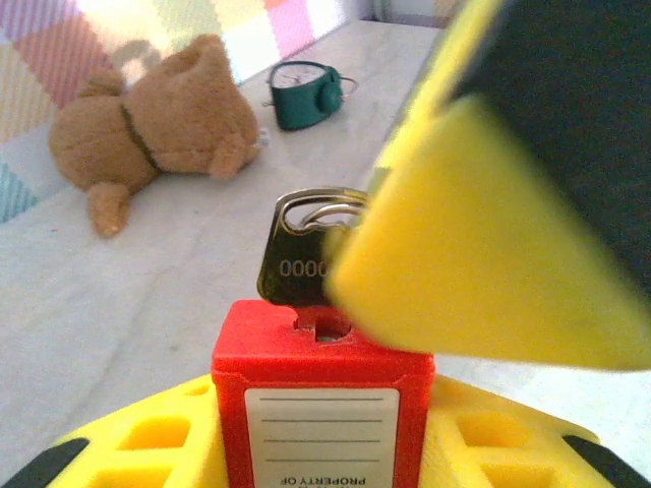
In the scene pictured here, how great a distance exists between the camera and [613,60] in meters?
0.031

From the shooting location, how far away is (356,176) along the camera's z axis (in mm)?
416

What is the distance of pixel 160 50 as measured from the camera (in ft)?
1.816

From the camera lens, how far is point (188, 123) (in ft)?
1.329

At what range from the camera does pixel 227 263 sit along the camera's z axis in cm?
36.4

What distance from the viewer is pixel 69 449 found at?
6.0 centimetres

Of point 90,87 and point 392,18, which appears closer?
point 90,87

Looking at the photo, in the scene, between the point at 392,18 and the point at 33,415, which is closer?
the point at 33,415

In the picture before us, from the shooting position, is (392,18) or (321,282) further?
(392,18)

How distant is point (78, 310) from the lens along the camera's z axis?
1.182 ft

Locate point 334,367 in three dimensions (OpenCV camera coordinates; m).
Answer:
(0.002, 0.020, 0.065)

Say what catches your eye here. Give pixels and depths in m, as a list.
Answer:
- key (297, 266): 0.068 m
- padlock (320, 407): 0.067 m

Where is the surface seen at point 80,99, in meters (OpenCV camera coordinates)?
(-0.266, -0.163, 0.441)

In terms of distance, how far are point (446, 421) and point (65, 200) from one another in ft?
1.838

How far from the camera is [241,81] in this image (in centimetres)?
65.9

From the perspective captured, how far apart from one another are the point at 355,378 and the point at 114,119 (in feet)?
1.506

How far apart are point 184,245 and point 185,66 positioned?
0.198 metres
